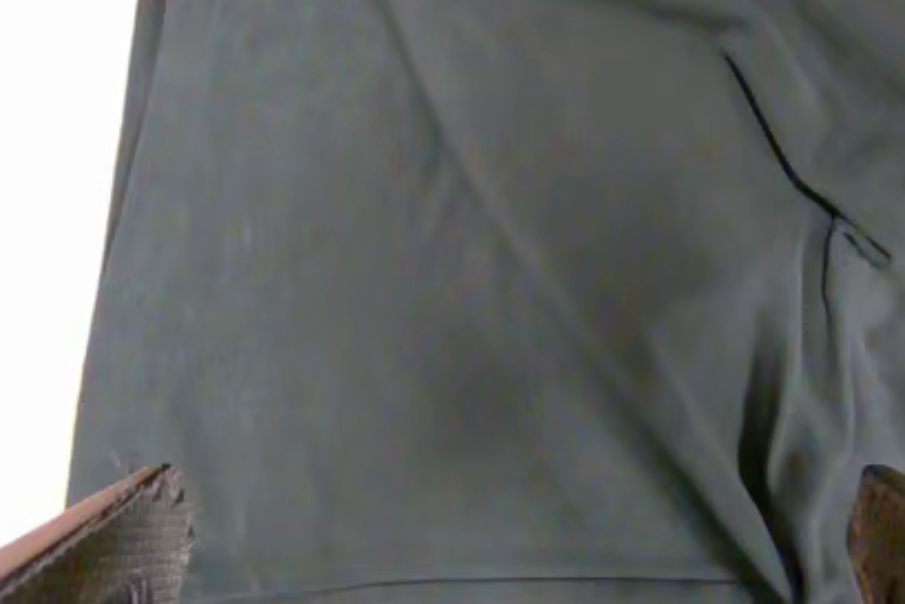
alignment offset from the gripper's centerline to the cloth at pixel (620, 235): Right: 1.6 inches, then down: 2.5 inches
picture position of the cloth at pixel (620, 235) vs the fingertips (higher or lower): Higher
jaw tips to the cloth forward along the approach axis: 8.5 inches
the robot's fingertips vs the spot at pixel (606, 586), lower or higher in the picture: Higher
